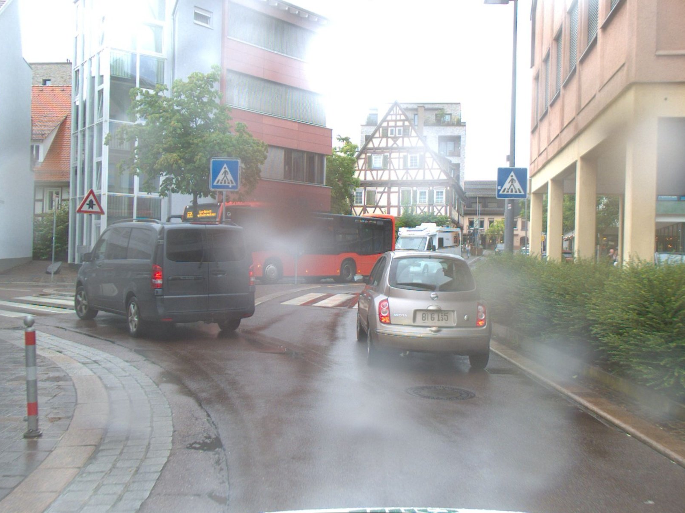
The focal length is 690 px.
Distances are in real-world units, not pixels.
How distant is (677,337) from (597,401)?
1161 mm

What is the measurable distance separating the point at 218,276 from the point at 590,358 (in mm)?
5738

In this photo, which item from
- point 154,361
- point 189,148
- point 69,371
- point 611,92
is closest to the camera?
point 69,371

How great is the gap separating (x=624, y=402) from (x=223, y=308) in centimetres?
659

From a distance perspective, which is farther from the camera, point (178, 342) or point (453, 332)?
point (178, 342)

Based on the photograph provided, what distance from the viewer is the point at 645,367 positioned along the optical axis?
264 inches

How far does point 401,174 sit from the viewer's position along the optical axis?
59.7 m

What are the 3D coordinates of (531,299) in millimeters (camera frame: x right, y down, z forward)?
(2769, 595, 10048)

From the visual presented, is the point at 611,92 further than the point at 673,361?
Yes

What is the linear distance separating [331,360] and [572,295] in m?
3.31

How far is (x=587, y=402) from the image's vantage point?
7028mm

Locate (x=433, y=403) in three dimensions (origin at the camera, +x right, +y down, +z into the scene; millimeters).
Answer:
(1124, 1742, 8564)

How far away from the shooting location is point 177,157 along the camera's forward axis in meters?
18.9

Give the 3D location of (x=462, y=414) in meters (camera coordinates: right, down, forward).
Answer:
(1.49, 1.88, 8.56)

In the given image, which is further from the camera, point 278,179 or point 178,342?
point 278,179

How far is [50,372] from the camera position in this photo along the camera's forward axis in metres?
5.49

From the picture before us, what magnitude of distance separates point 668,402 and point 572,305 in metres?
2.18

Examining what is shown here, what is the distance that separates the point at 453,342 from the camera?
863 cm

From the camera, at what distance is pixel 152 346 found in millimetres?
10791

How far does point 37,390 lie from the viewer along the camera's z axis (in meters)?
5.48

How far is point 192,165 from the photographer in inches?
766

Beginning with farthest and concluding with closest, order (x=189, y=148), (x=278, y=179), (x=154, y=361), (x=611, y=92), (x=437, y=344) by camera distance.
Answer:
(x=278, y=179) → (x=189, y=148) → (x=611, y=92) → (x=154, y=361) → (x=437, y=344)

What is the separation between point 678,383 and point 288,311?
10947 mm
